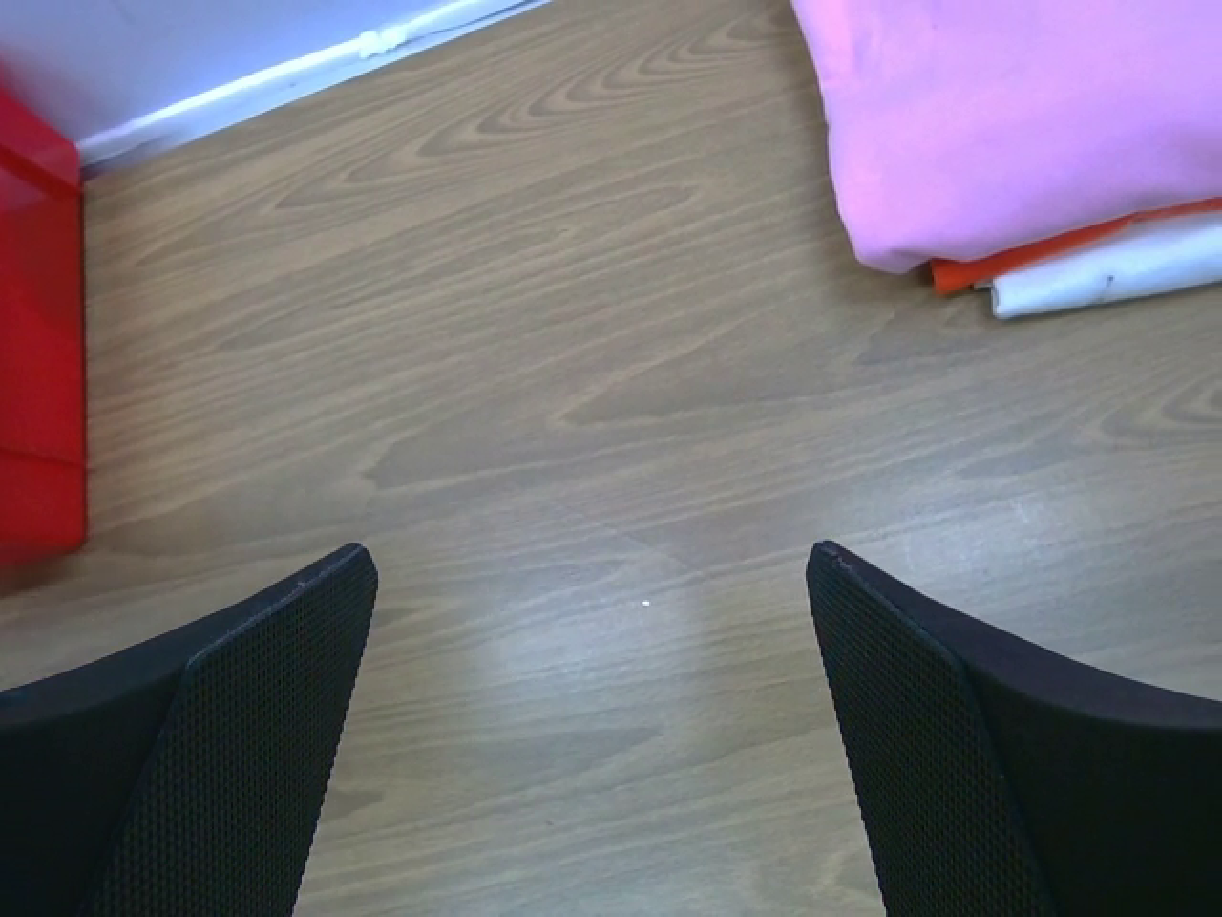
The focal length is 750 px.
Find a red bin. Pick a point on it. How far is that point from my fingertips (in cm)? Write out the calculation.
Where the fingertips would meet: pixel (585, 562), depth ~ 14.9 cm
Red bin: pixel (41, 163), depth ~ 42.7 cm
Ahead = object depth - fingertip depth = 42.7 - 14.9 = 27.8 cm
Right of the fingertips ~ -32.5 cm
Down from the fingertips ~ -19.2 cm
Distance = sqrt(ahead**2 + right**2 + down**2) = sqrt(27.8**2 + (-32.5)**2 + (-19.2)**2) = 46.9 cm
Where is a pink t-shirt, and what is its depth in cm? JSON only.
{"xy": [995, 125], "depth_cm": 26.1}
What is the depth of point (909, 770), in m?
0.102
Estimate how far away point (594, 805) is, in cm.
31.7
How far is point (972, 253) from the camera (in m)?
0.280
